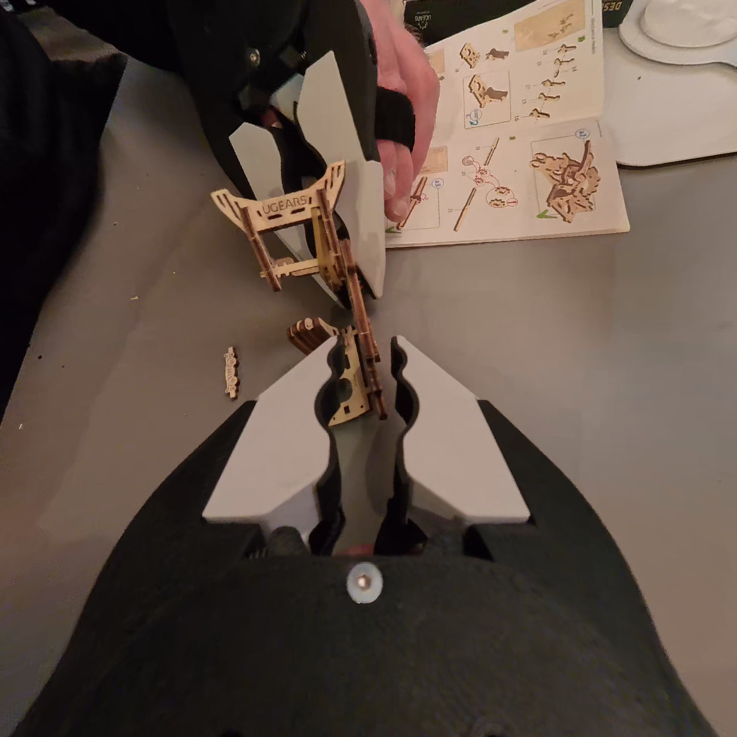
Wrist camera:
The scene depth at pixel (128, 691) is 4 centimeters.
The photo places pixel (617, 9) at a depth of 21 centimeters.
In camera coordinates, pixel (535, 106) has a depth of 20 centimeters.
